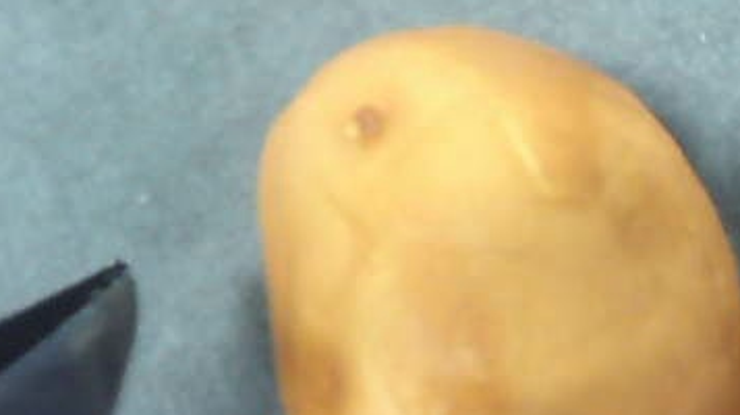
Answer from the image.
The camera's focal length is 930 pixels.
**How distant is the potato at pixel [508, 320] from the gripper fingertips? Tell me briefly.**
Distance is 2.5 centimeters.

